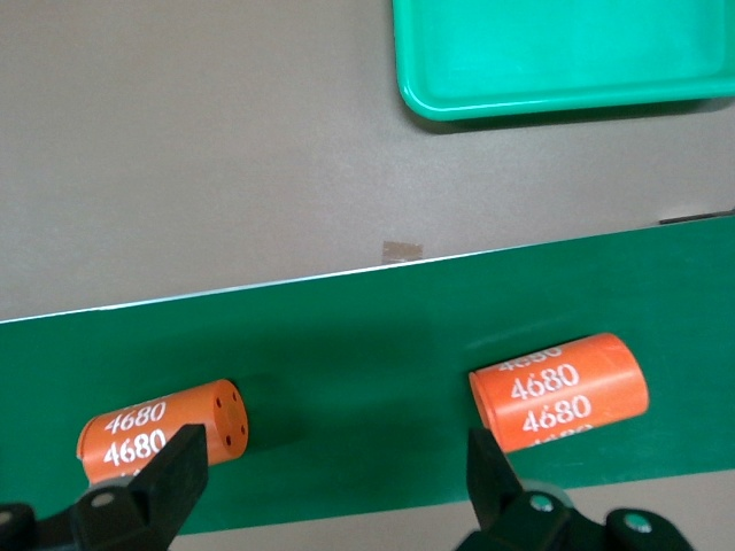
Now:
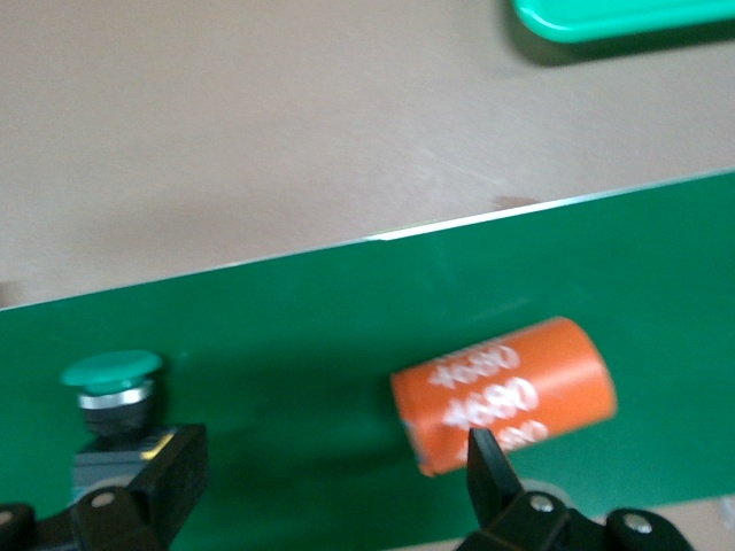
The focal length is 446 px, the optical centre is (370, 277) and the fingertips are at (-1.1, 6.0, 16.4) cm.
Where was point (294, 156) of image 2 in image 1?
[219, 200]
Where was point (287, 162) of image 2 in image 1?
[213, 204]
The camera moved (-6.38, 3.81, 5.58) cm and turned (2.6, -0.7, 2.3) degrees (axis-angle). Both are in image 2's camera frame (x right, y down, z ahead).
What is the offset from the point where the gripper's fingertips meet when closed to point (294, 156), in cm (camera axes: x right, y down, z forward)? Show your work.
In image 1: (219, 200)
Lens distortion: small
With the camera's turn undone = (219, 200) rotated by (-2.6, 0.7, -2.3) degrees = (223, 227)
Parallax in x = 223 - 294 = -71 px
Pixels from centre = 223 - 370 = -147 px
Depth = (focal length * move right - pixels from centre * move ahead) / parallax = (446 * (-6.38) - (-147) * 5.58) / (-71) = (-2845.48 - (-820.26)) / (-71) = -2025.22 / (-71) = 28.5 cm
Right of the camera = (x - centre x) * depth / focal length = (294 - 370) * 28.5 / 446 = -4.9 cm
Down from the camera = (y - centre y) * depth / focal length = (156 - 277) * 28.5 / 446 = -7.7 cm
Offset = (right, down, depth) - fingertips = (-4.9, -7.7, 28.5) - (-1.1, 6.0, 16.4) = (-3.8, -13.7, 12.1) cm
Would the fingertips close on that exact spot? no
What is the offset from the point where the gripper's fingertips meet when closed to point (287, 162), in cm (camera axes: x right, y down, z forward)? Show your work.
In image 1: (213, 204)
Lens distortion: small
With the camera's turn undone = (213, 204) rotated by (-2.6, 0.7, -2.3) degrees = (218, 231)
Parallax in x = 218 - 287 = -69 px
Pixels from centre = 218 - 370 = -152 px
Depth = (focal length * move right - pixels from centre * move ahead) / parallax = (446 * (-6.38) - (-152) * 5.58) / (-69) = (-2845.48 - (-848.16)) / (-69) = -1997.32 / (-69) = 28.9 cm
Right of the camera = (x - centre x) * depth / focal length = (287 - 370) * 28.9 / 446 = -5.4 cm
Down from the camera = (y - centre y) * depth / focal length = (162 - 277) * 28.9 / 446 = -7.5 cm
Offset = (right, down, depth) - fingertips = (-5.4, -7.5, 28.9) - (-1.1, 6.0, 16.4) = (-4.3, -13.5, 12.5) cm
Would the fingertips close on that exact spot? no
